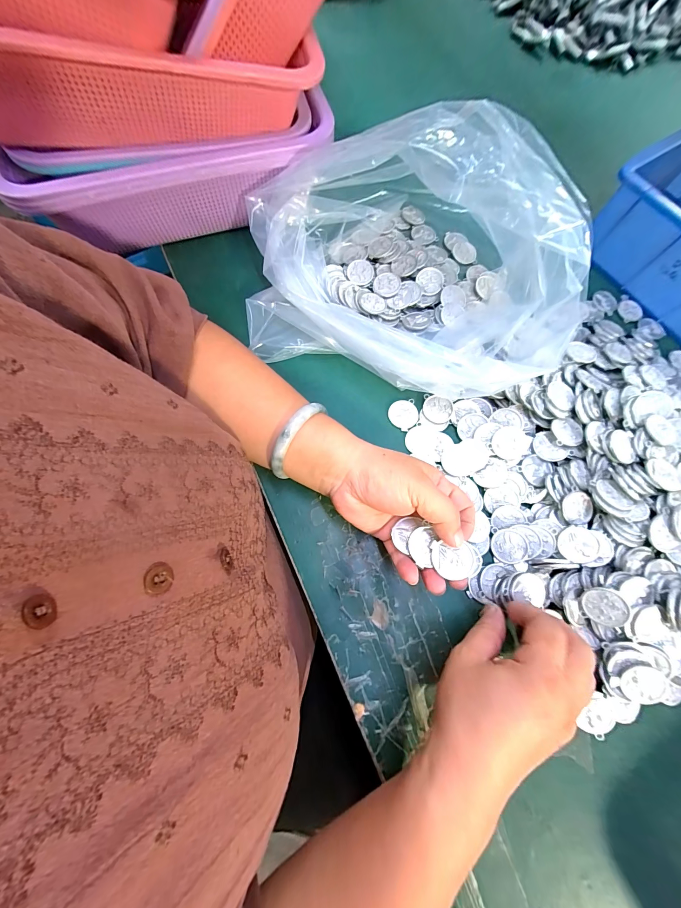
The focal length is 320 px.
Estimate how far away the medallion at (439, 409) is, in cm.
31.6
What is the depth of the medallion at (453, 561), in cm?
23.0
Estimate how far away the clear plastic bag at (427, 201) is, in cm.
29.3
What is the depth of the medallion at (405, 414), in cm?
31.7
